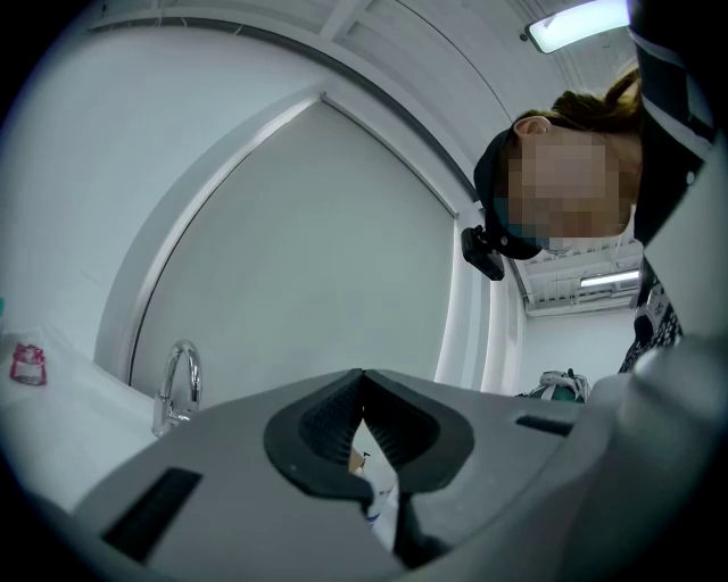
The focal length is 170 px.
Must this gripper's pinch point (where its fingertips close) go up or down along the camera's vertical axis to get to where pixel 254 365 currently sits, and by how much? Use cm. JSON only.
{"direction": "down", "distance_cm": 21.6}

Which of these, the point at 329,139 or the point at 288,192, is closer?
the point at 288,192

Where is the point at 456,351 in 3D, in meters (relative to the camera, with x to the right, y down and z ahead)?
(0.629, 0.432, 1.062)

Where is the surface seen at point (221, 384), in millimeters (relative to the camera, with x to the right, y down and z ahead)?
(-493, 327, 438)

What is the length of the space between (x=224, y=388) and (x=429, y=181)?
1858 mm

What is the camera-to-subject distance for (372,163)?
0.961 meters

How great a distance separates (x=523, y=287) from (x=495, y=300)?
129.6cm

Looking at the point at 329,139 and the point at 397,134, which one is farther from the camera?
the point at 397,134

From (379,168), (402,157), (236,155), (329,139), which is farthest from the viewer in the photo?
(402,157)

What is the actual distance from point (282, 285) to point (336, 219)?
0.392m

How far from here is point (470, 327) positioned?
1081 mm

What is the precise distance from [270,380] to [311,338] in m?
0.222

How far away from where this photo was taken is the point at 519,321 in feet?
7.213

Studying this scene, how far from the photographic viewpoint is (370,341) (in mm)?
802

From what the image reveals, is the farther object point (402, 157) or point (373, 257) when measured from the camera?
point (402, 157)

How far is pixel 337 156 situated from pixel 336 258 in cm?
61.4

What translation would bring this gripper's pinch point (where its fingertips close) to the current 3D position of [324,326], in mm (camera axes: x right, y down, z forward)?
(-175, 101, 574)

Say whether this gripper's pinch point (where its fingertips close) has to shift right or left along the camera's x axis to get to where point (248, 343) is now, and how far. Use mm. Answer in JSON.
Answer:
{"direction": "left", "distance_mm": 415}

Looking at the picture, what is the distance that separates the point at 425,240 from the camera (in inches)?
45.78

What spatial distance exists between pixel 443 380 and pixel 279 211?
136.5 cm

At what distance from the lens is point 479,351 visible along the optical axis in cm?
156.2

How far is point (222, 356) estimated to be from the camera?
18.04 inches

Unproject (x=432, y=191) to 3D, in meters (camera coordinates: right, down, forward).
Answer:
(0.592, -0.862, 1.331)

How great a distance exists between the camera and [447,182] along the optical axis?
1276 mm

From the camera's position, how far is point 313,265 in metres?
0.684

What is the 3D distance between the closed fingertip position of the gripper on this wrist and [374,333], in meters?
0.733

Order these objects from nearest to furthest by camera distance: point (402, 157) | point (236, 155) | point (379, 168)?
point (236, 155) < point (379, 168) < point (402, 157)
